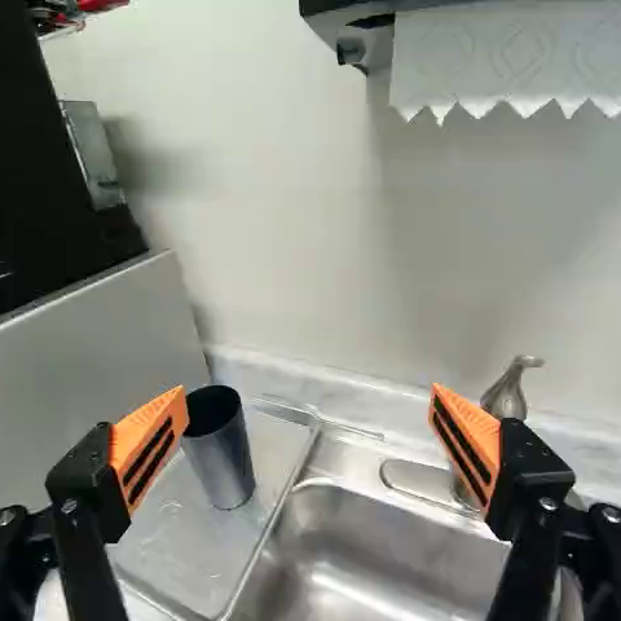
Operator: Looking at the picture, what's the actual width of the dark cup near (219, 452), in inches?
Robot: around 2.9 in
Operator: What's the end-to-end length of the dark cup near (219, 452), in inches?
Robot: around 7.2 in
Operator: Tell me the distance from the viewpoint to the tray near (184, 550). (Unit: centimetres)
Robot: around 40.7 cm
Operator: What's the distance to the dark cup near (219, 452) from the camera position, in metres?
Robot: around 0.379 m
